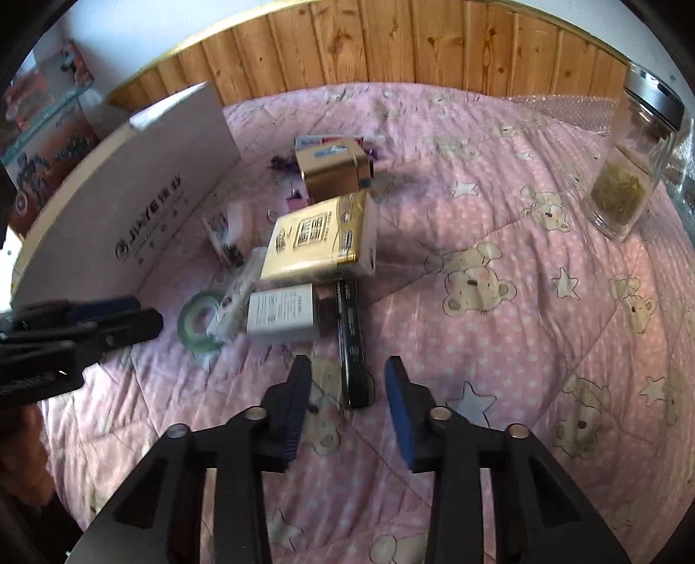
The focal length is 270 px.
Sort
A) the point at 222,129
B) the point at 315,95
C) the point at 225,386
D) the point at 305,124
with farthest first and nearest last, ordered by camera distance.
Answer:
1. the point at 315,95
2. the point at 305,124
3. the point at 222,129
4. the point at 225,386

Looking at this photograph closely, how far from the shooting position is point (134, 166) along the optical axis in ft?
0.531

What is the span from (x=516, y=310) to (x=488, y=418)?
72mm

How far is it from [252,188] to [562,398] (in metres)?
0.324

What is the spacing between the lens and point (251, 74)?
410mm

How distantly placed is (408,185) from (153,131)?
9.92 inches

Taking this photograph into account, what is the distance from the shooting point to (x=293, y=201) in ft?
0.622

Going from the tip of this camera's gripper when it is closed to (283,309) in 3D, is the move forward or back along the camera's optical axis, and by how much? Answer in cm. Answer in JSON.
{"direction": "forward", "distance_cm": 2.2}

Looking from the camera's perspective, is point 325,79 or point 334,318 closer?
point 334,318

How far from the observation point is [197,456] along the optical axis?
0.202ft

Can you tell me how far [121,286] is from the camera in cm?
18.5

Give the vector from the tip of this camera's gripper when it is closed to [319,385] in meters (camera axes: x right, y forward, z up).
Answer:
(-0.017, 0.018, -0.017)

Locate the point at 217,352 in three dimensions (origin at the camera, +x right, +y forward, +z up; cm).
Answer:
(-8.9, 16.5, -4.0)

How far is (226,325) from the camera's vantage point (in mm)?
159

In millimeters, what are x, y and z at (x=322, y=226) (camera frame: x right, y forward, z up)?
(-15, 160, 41)

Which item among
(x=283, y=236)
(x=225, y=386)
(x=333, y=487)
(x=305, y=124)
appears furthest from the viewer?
(x=305, y=124)

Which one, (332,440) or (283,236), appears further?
(283,236)

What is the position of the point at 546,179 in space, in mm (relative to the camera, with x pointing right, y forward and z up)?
(220, 215, 127)

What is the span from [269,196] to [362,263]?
0.153 m

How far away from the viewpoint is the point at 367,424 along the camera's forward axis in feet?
0.437

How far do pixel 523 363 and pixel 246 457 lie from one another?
0.501 ft

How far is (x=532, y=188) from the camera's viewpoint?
20.9cm

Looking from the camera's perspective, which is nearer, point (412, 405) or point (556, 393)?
point (412, 405)

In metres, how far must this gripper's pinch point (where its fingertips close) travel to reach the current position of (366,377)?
0.016

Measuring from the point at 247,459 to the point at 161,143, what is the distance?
275mm

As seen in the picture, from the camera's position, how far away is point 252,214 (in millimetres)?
229

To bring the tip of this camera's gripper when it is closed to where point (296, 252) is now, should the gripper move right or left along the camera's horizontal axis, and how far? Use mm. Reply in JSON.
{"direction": "left", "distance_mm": 32}
